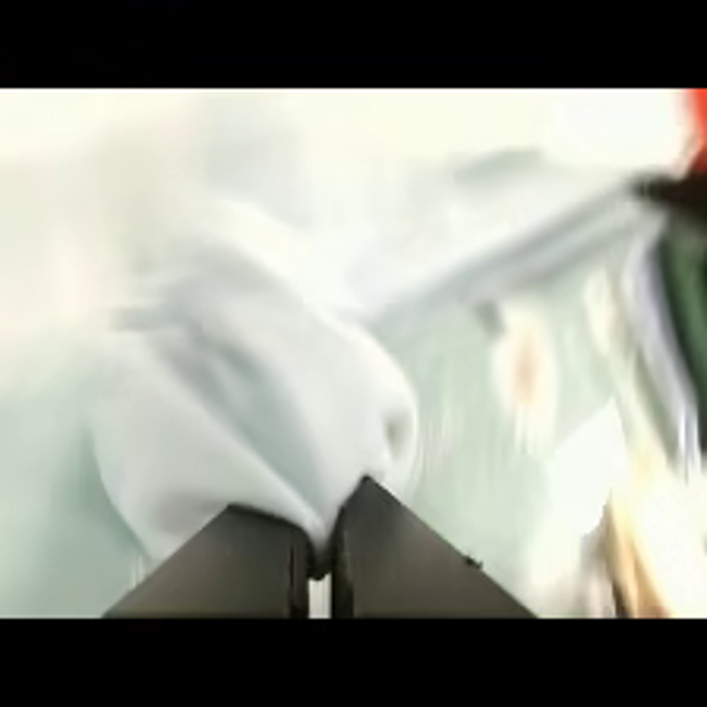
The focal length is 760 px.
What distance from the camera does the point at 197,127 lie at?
489 mm

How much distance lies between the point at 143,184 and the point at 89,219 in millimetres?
44

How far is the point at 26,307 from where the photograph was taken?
15.92 inches

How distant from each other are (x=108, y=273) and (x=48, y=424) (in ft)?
0.321

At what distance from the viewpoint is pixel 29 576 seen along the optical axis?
14.21 inches

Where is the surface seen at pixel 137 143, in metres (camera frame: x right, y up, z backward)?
(-0.117, 0.136, -0.462)

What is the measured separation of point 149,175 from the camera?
46.4 cm

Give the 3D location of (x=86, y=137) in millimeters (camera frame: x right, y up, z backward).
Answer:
(-140, 132, -438)

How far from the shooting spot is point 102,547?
38.8 centimetres

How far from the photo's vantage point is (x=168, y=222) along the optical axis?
462 millimetres

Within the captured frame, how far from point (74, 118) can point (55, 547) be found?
0.239 m

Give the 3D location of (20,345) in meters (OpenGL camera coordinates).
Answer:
(-0.162, 0.011, -0.398)

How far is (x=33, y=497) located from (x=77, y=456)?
31 millimetres

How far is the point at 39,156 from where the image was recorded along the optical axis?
41.5 cm

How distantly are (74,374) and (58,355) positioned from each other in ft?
0.043

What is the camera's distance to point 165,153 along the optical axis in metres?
0.473

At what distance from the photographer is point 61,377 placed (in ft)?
1.342

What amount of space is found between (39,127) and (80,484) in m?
0.196

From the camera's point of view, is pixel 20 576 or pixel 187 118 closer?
pixel 20 576
